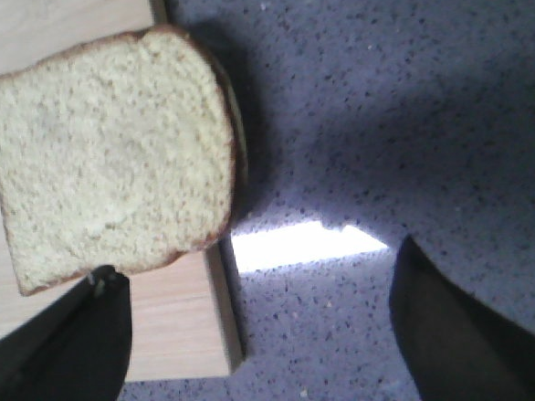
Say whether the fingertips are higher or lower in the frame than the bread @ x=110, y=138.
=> Lower
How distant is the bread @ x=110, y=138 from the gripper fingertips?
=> Approximately 13.0 cm
